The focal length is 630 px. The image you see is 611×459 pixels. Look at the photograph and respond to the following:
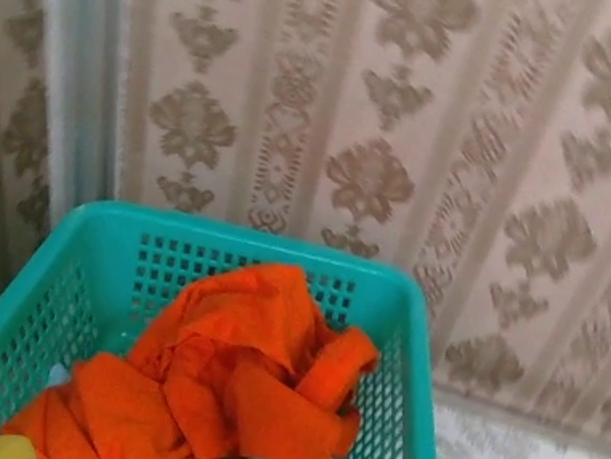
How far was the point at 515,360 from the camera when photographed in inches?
20.49

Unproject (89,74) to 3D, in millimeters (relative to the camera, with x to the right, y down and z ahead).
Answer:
(-156, -112, 459)

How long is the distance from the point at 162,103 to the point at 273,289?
171 millimetres

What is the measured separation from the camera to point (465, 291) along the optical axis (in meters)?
0.498

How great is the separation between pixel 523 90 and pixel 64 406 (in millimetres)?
347

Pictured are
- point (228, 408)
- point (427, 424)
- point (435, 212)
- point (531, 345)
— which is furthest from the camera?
point (531, 345)

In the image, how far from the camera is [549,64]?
394 mm

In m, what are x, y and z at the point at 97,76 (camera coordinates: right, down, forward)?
(-0.152, -0.112, 0.463)

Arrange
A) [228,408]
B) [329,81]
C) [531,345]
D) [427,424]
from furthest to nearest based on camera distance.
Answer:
[531,345]
[329,81]
[228,408]
[427,424]

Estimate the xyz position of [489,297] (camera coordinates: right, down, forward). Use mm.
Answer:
(149, 55, 495)

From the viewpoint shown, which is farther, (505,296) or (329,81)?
(505,296)

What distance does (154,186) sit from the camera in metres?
0.523

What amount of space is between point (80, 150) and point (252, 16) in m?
0.174

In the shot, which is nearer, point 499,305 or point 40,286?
point 40,286

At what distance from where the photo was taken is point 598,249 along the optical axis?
0.450 meters

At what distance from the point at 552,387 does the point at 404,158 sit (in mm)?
245

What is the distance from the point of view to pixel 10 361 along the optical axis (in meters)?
0.370

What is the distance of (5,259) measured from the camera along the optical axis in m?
0.471

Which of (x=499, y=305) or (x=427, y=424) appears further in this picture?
(x=499, y=305)

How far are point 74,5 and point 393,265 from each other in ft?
0.980

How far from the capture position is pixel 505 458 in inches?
19.07

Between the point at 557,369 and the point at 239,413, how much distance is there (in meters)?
0.289

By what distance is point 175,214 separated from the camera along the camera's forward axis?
478 mm
